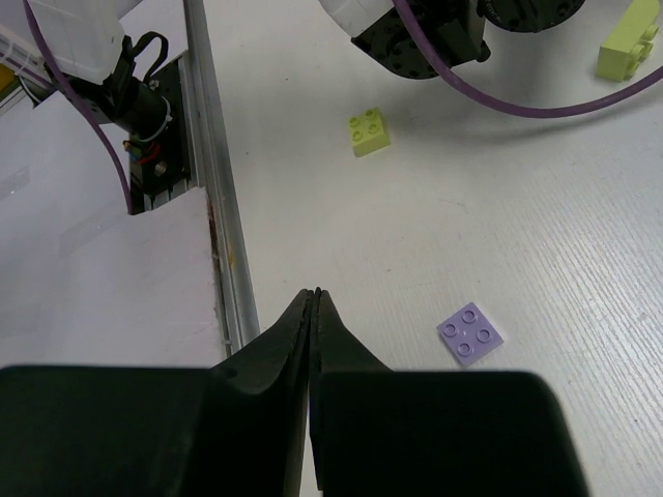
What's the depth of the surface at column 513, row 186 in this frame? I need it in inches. About 12.2 inches
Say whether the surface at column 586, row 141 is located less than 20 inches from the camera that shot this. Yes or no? Yes
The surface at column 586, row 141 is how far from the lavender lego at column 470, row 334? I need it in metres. About 0.168 metres
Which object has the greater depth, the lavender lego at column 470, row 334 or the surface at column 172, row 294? The surface at column 172, row 294
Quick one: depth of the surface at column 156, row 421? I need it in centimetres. About 3.0 centimetres
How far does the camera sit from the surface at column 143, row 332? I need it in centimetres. About 44.1 centimetres
